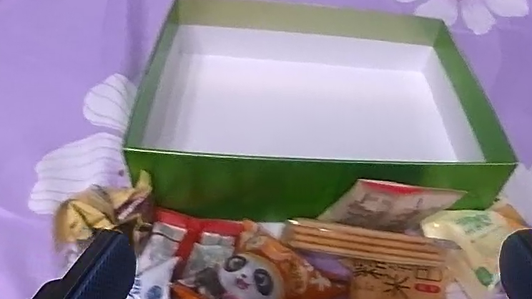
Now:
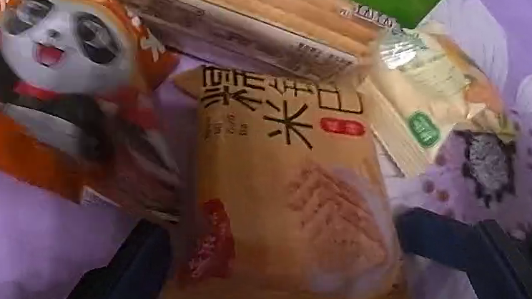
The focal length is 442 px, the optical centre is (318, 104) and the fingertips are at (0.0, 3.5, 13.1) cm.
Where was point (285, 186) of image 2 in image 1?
out of view
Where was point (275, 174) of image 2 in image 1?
out of view
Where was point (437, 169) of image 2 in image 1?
[502, 296]
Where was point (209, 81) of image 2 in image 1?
[357, 264]
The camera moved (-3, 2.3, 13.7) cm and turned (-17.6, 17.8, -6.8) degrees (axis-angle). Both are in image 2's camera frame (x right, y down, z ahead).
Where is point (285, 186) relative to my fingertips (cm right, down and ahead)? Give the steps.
In image 1: out of view, so can't triangulate
Depth ≈ 12.4 cm
Right of the camera = (x - centre x) × depth / focal length = (285 - 318) × 12.4 / 442 = -0.9 cm
Down from the camera = (y - centre y) × depth / focal length = (186 - 104) × 12.4 / 442 = 2.3 cm
Offset = (right, down, depth) - fingertips = (-0.9, 2.3, 12.4) - (0.0, 3.5, 13.1) = (-0.9, -1.2, -0.7) cm
Between the fingers? maybe
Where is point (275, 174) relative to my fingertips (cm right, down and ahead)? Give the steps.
In image 1: out of view, so can't triangulate
Depth ≈ 12.4 cm
Right of the camera = (x - centre x) × depth / focal length = (275 - 318) × 12.4 / 442 = -1.2 cm
Down from the camera = (y - centre y) × depth / focal length = (174 - 104) × 12.4 / 442 = 2.0 cm
Offset = (right, down, depth) - fingertips = (-1.2, 2.0, 12.4) - (0.0, 3.5, 13.1) = (-1.2, -1.5, -0.7) cm
Between the fingers? maybe
